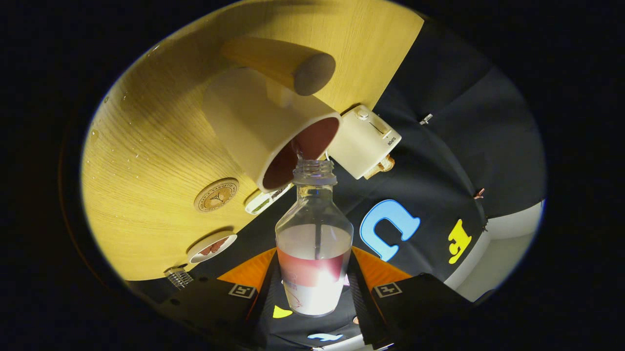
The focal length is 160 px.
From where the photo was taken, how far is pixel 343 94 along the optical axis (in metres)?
0.331

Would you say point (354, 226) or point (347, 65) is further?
point (354, 226)

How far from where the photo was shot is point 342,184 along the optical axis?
28.55 inches

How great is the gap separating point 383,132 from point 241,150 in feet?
1.237

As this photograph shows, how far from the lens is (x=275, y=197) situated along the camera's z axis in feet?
1.537

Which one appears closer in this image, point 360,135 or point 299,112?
point 299,112

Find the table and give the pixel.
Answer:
(146, 160)

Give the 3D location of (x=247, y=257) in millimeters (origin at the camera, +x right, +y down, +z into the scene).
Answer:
(-311, 387, 594)

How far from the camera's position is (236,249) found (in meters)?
0.599

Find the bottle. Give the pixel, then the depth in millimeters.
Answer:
(314, 243), 97 millimeters

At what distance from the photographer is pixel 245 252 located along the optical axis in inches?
23.60

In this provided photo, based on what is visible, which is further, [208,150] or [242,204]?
[242,204]

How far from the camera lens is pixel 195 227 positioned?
23.8cm

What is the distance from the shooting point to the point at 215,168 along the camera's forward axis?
0.203 meters

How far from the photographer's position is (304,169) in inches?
4.22

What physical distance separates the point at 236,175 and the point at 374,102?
24.91 inches

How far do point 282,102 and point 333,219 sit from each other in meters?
0.092

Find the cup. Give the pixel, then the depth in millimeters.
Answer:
(273, 131), 80 millimeters

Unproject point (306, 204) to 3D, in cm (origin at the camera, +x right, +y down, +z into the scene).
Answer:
(-0.7, 1.8, 10.9)

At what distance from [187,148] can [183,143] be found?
0.011 meters
